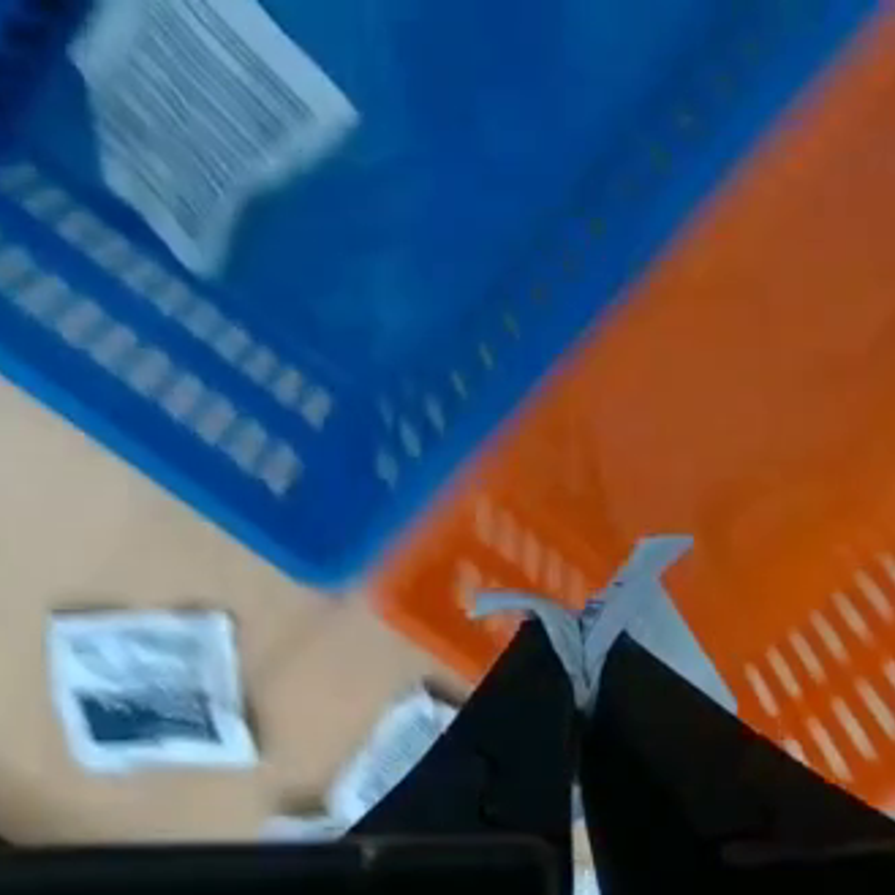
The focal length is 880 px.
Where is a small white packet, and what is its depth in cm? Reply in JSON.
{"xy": [145, 667], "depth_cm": 22.4}
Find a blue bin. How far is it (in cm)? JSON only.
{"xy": [297, 382], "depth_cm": 18.1}
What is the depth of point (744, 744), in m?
0.07
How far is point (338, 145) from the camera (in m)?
0.17
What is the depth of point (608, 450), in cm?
19.6
